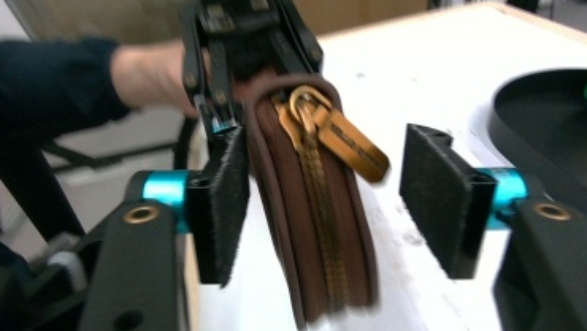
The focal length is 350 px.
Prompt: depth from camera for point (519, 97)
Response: About 364 mm from the camera.

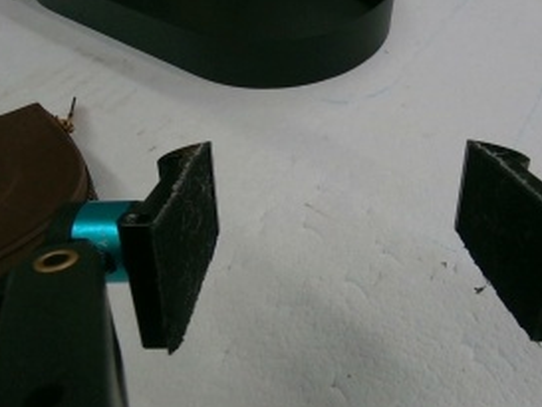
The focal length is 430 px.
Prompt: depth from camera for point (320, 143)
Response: About 209 mm from the camera.

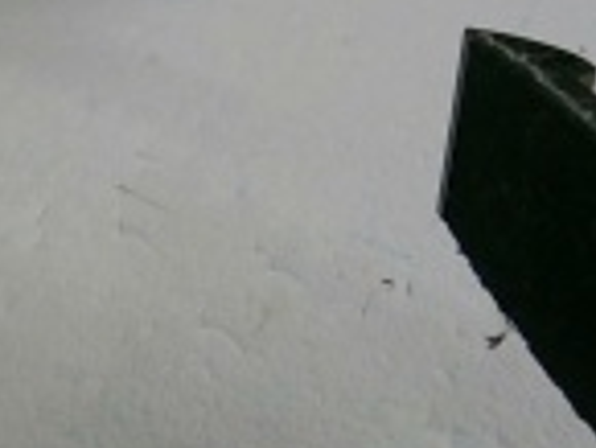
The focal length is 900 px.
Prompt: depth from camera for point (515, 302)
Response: About 105 mm from the camera.

